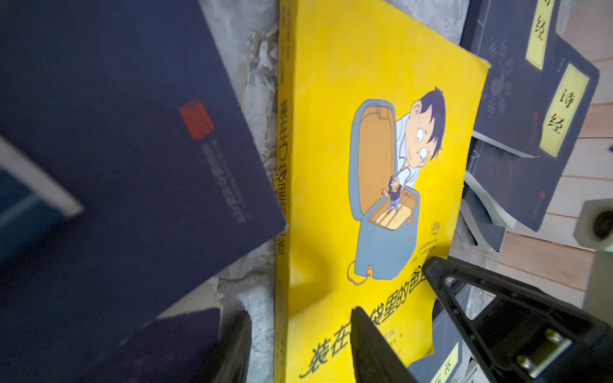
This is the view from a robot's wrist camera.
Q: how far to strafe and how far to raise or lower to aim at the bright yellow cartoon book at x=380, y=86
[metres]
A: right 0.035 meters and up 0.085 meters
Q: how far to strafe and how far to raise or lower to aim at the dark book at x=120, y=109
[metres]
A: left 0.038 meters and up 0.083 meters
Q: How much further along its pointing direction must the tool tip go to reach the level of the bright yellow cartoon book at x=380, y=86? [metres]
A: 0.044 meters
